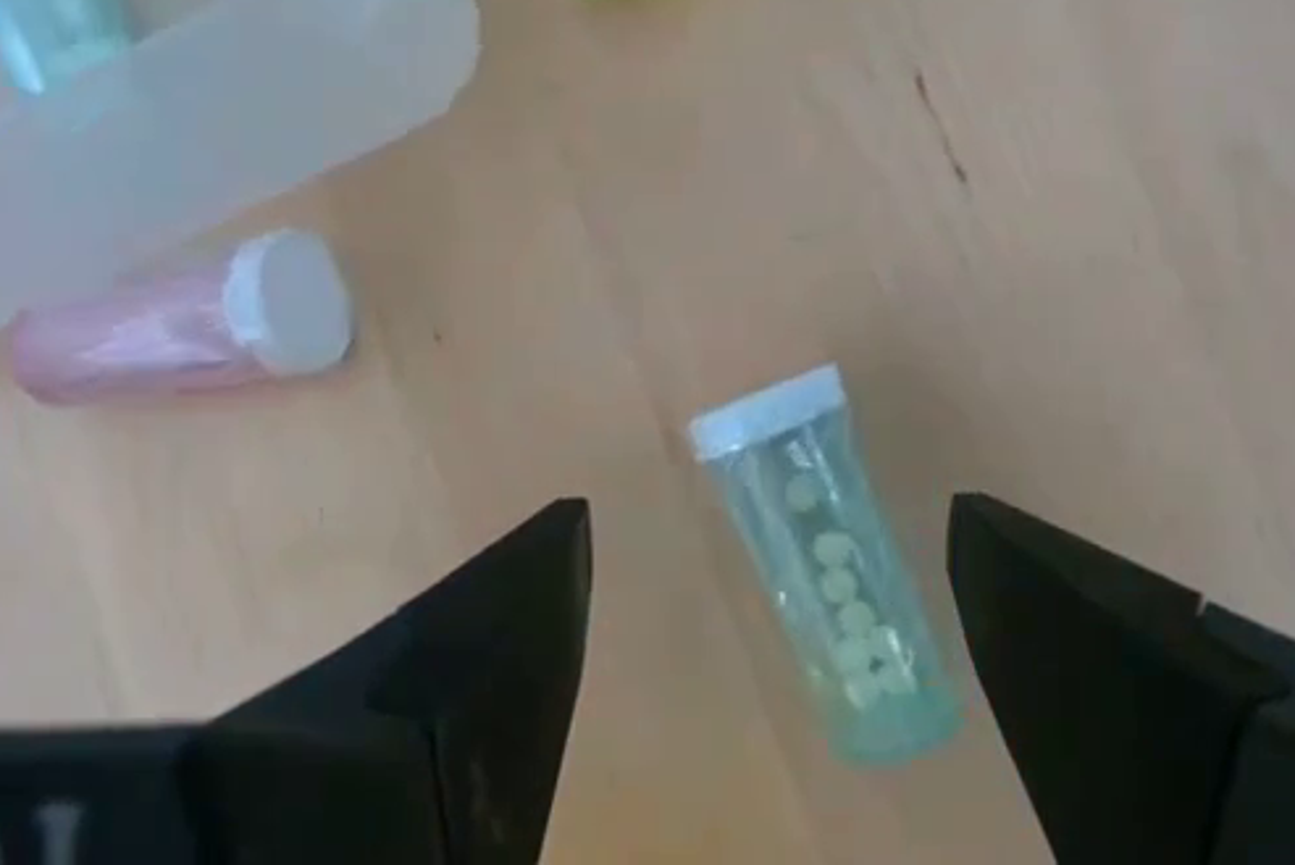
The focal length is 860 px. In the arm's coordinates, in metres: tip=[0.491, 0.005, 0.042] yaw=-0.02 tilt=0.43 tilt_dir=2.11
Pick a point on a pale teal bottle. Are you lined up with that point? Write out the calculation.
Pale teal bottle: at (773, 443)
Going straight down, the gripper lands at: (806, 516)
Offset right in the image ~ -0.005 m
Offset up in the image ~ 0.011 m
Image right, in the arm's axes = (cos(yaw), sin(yaw)) = (cos(-0.02), sin(-0.02)) = (1.000, -0.020)
Image up, in the arm's axes = (-sin(yaw), cos(yaw)) = (0.020, 1.000)
Move = offset right * image right + offset up * image up = -0.005 * (1.000, -0.020) + 0.011 * (0.020, 1.000) = (-0.005, 0.011) m
New position = tip + move = (0.491, 0.005) + (-0.005, 0.011) = (0.486, 0.016) m
Length of the move = sqrt((-0.005)**2 + 0.011**2) = 0.012 m
Lined up (within 0.02 m)? 0.012 < 0.02, so yes
